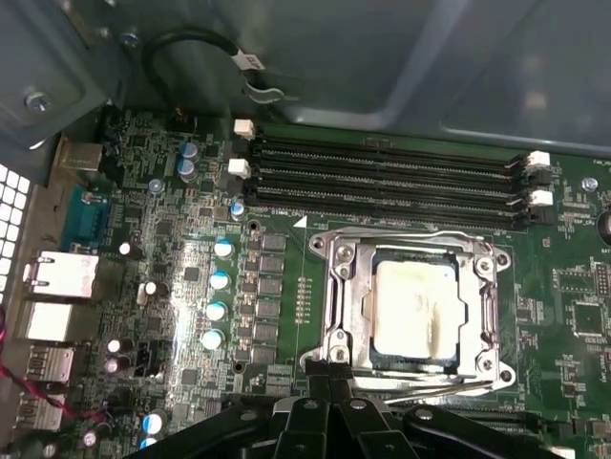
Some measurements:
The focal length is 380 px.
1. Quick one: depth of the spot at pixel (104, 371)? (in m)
Roughly 0.169 m.
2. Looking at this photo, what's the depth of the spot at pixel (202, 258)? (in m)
Roughly 0.184 m.
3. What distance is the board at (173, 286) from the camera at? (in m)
Roughly 0.180 m.
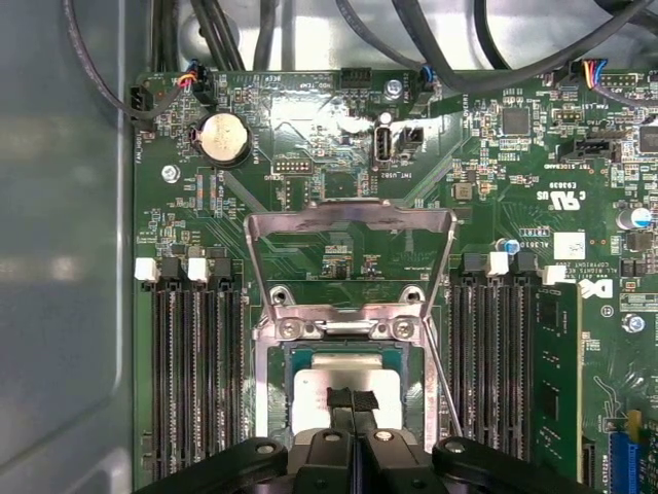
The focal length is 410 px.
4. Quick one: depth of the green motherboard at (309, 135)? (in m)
Roughly 0.173 m.
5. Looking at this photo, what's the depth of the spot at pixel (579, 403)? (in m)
Roughly 0.138 m.
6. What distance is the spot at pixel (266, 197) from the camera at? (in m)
Roughly 0.173 m.
